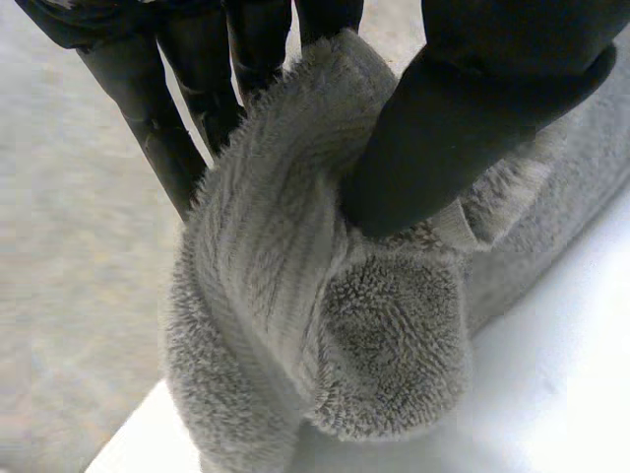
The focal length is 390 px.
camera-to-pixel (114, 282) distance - 57.6 centimetres
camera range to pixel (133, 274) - 58.7 centimetres
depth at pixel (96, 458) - 57.0 centimetres
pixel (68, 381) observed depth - 55.4 centimetres
